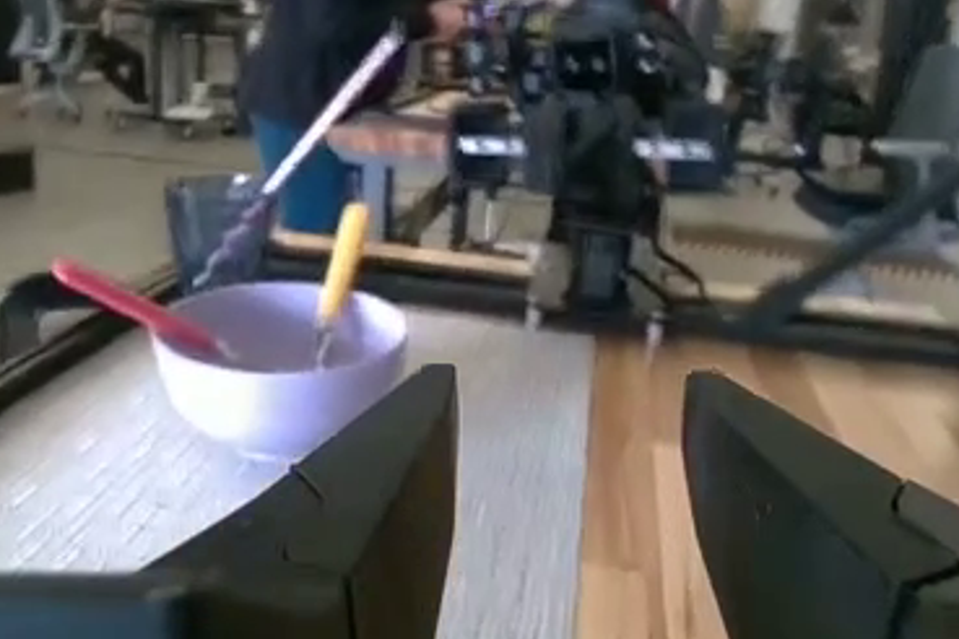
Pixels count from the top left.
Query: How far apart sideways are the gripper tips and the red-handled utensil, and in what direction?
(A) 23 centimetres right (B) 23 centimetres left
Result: B
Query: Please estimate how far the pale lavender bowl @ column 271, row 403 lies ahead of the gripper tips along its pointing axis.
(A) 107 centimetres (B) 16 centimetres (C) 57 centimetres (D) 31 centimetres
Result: D
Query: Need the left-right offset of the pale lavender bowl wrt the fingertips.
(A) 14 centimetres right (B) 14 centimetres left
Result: B
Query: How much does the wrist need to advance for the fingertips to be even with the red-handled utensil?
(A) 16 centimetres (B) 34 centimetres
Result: B
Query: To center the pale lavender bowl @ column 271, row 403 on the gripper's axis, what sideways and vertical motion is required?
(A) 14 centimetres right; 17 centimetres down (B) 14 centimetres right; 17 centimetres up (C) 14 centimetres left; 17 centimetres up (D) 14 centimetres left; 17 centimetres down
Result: D
